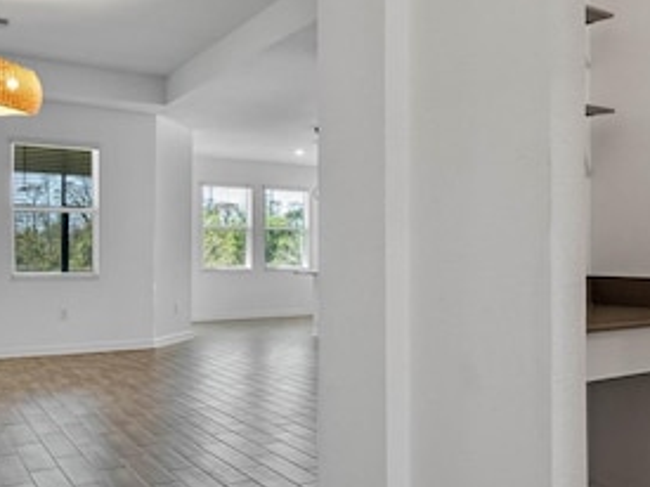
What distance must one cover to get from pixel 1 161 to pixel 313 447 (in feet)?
17.3

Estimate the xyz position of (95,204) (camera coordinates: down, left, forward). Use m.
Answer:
(-0.42, 2.47, 8.11)

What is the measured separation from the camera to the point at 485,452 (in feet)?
6.06

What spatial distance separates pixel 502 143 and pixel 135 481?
8.27ft

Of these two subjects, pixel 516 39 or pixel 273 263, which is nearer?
pixel 516 39

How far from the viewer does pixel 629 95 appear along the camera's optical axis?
277cm

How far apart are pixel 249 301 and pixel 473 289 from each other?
10195mm

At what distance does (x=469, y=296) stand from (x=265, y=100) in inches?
241

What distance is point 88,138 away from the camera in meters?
8.03

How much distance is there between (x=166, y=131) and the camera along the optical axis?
8.79m

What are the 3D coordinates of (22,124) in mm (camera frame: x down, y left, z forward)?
(-1217, 3049, 7656)

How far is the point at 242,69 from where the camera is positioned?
6414 millimetres

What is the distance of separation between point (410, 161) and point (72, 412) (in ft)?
12.1

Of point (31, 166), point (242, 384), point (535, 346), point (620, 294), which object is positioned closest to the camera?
point (535, 346)

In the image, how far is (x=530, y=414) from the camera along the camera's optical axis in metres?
1.71

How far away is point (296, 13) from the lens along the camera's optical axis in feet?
17.5

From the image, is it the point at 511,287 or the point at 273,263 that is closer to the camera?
the point at 511,287

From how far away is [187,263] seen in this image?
936cm

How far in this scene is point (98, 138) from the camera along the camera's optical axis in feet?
26.5

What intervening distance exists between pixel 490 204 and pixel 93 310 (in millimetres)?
6902

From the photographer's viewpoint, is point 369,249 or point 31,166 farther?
point 31,166

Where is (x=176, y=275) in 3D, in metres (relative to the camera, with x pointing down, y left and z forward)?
(0.41, 1.81, 9.07)

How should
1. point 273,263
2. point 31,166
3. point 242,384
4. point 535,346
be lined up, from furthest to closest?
point 273,263, point 31,166, point 242,384, point 535,346
